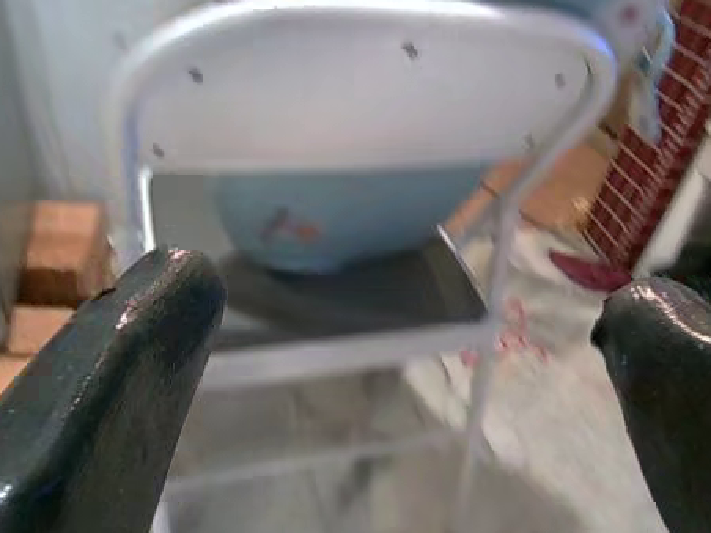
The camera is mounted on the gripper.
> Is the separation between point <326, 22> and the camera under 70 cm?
Yes
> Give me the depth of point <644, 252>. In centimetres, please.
145.9 cm or so.
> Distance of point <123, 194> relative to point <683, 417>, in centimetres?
About 50.4 cm apart.
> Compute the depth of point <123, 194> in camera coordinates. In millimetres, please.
520 mm.
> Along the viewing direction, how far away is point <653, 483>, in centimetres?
Around 8.6 cm.
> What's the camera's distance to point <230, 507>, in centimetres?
Close to 90.0 cm.
